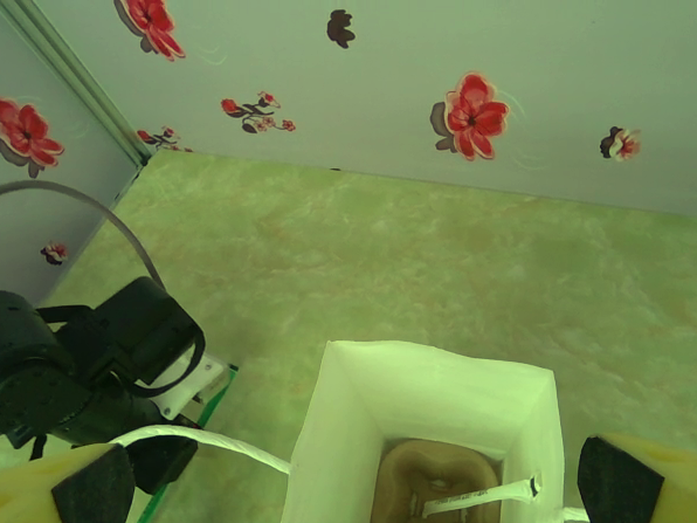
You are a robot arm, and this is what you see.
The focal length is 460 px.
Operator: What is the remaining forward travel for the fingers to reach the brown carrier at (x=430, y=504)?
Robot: 20.7 cm.
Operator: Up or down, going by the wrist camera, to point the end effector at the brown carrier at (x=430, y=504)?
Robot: Down.
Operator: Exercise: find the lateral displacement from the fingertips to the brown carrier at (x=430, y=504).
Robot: Right 7.2 cm.
